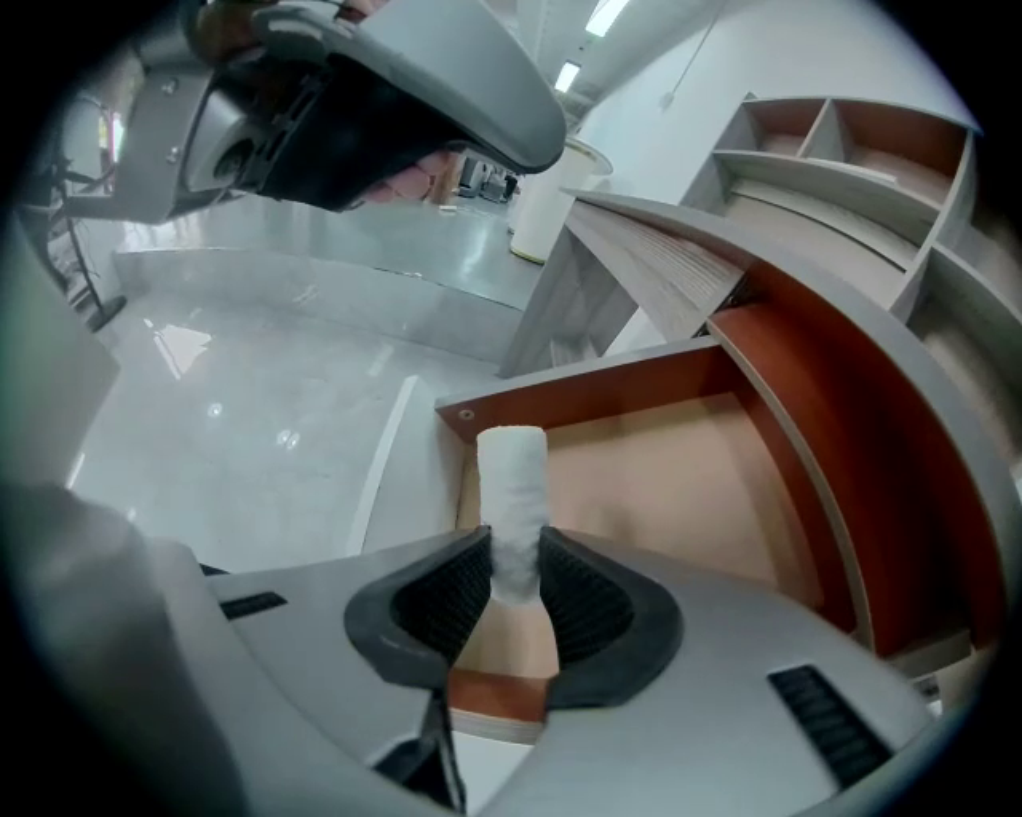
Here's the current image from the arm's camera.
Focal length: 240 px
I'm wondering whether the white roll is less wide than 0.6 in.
No
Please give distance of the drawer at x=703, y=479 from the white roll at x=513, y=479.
5.1 in
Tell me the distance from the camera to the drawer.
5.3 in
